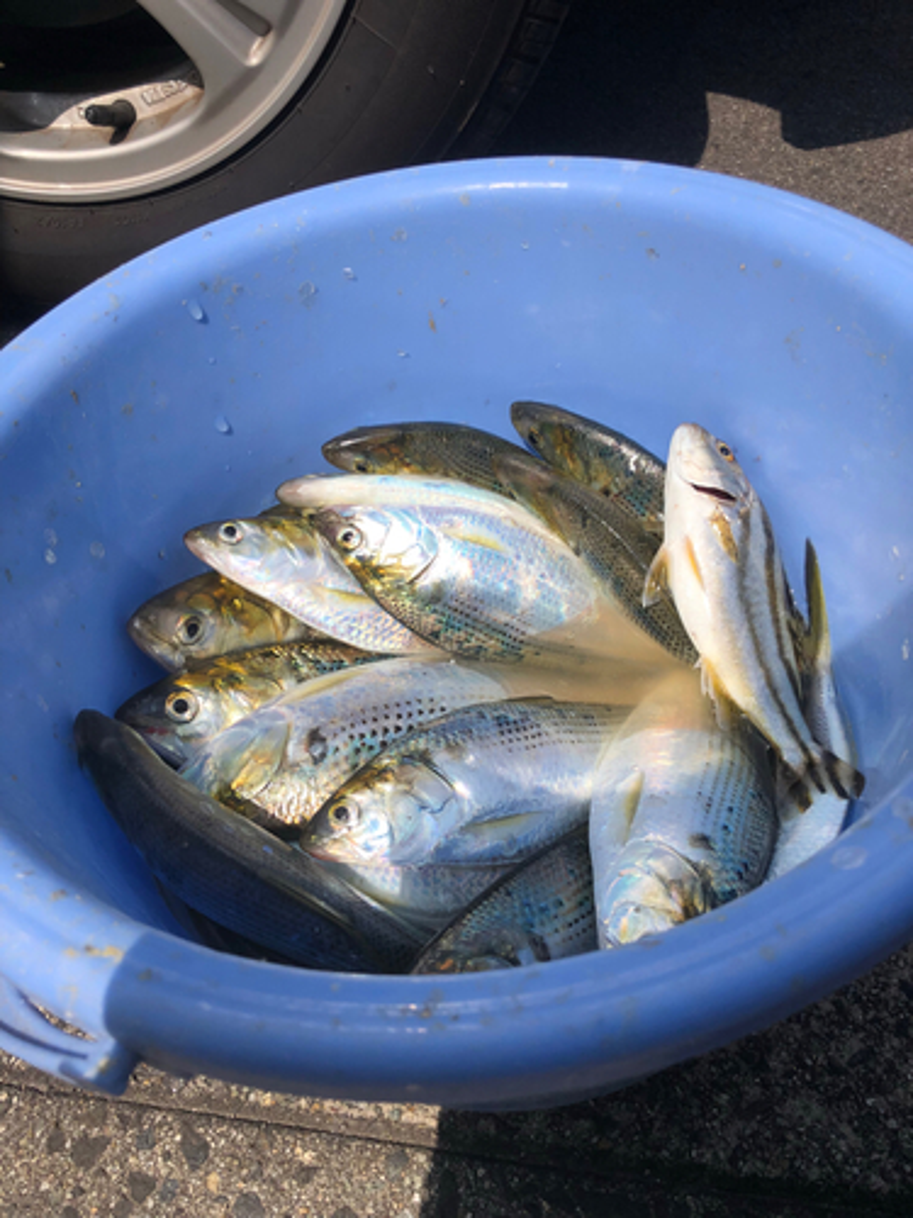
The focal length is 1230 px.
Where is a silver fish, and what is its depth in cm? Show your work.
Position in the image: (738, 605)
Opposite edges: (675, 434), (807, 785)
Span in the image = sqrt((807 - 675)^2 + (785 - 434)^2) = 375 px
Physical span ≈ 18.0 cm
Distance = focal length * physical span / span in the image = 1230 * 18.0 / 375 = 59.0 cm
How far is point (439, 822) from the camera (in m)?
0.561
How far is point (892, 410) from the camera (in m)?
0.589
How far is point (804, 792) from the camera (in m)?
0.564
